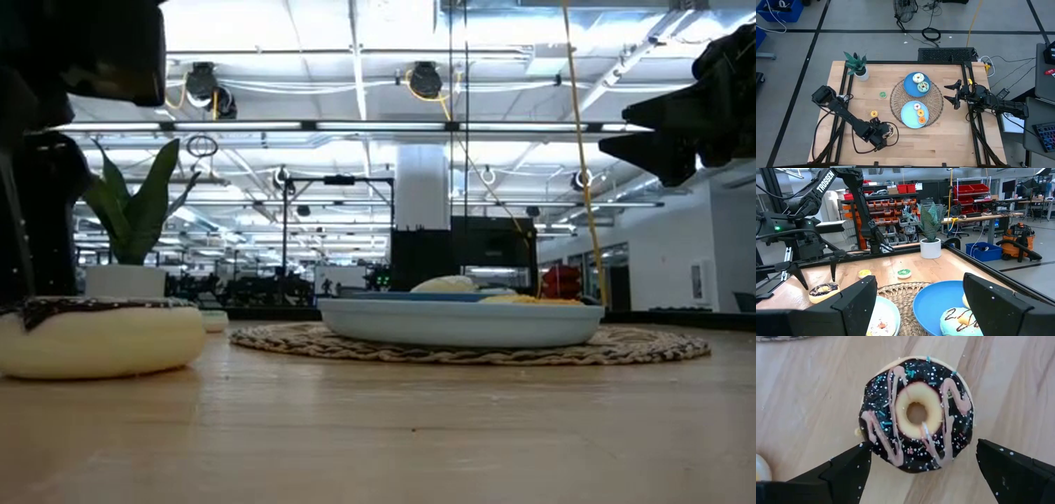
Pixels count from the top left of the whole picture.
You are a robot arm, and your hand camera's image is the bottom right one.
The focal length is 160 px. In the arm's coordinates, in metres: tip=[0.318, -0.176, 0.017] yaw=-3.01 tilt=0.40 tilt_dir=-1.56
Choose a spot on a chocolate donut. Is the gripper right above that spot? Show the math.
Chocolate donut: pixel (916, 414)
Where the gripper would land: (922, 444)
Offset right in the image ≈ -0.004 m
Offset up in the image ≈ 0.020 m
Image right, in the arm's axes = (cos(yaw), sin(yaw)) = (cos(-3.01), sin(-3.01)) = (-0.991, -0.131)
Image up, in the arm's axes = (-sin(yaw), cos(yaw)) = (0.131, -0.991)
Move = offset right × image right + offset up × image up = -0.004 × (-0.991, -0.131) + 0.020 × (0.131, -0.991) = (0.007, -0.019) m
Target = tip + move = (0.318, -0.176) + (0.007, -0.019) = (0.325, -0.195) m
Length of the move = √(0.007² + (-0.019)²) = 0.02025 m
Lined up (within 0.02 m)? 0.02025 ≥ 0.02, so no
